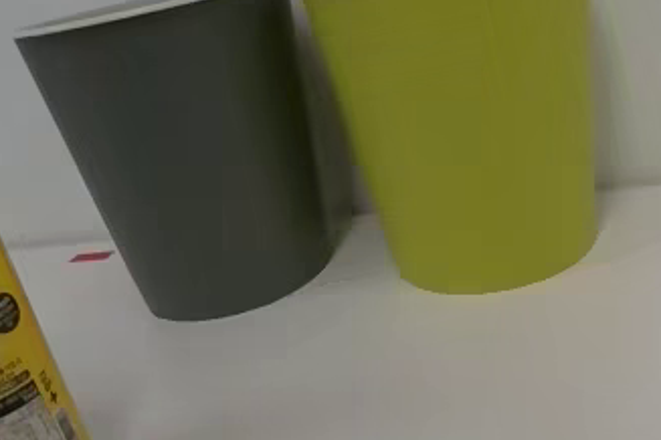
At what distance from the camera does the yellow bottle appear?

38.2 centimeters

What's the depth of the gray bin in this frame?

53.7 centimeters

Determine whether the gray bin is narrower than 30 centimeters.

yes

